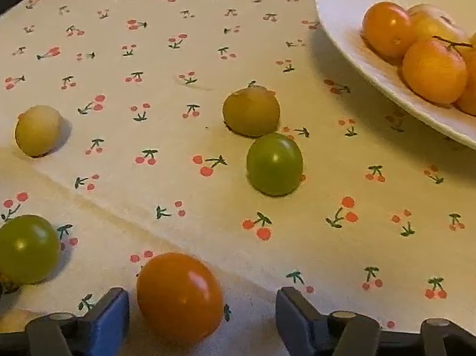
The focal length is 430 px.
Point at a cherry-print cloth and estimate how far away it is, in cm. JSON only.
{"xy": [402, 225], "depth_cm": 18.8}
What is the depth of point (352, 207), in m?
0.196
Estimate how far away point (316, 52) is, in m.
0.270
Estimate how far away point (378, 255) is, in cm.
18.0
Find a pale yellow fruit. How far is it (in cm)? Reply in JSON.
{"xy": [37, 135], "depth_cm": 21.2}
